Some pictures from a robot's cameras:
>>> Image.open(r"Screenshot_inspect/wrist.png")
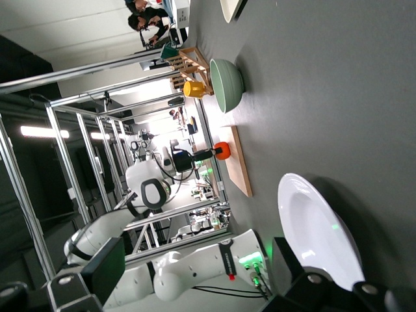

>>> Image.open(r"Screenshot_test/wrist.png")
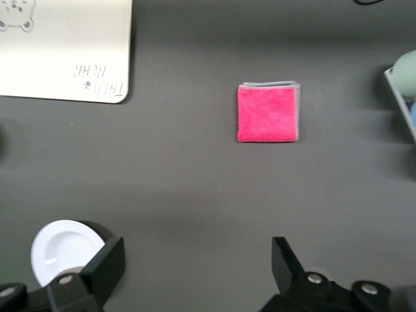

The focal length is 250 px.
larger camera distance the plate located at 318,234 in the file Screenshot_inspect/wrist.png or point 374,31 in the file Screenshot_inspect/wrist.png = the plate located at 318,234 in the file Screenshot_inspect/wrist.png
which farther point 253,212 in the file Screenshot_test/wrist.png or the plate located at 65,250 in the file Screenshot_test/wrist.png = the plate located at 65,250 in the file Screenshot_test/wrist.png
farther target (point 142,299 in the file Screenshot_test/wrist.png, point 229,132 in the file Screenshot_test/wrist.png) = point 142,299 in the file Screenshot_test/wrist.png
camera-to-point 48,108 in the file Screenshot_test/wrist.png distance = 615 mm
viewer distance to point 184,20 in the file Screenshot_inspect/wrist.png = 1205 mm
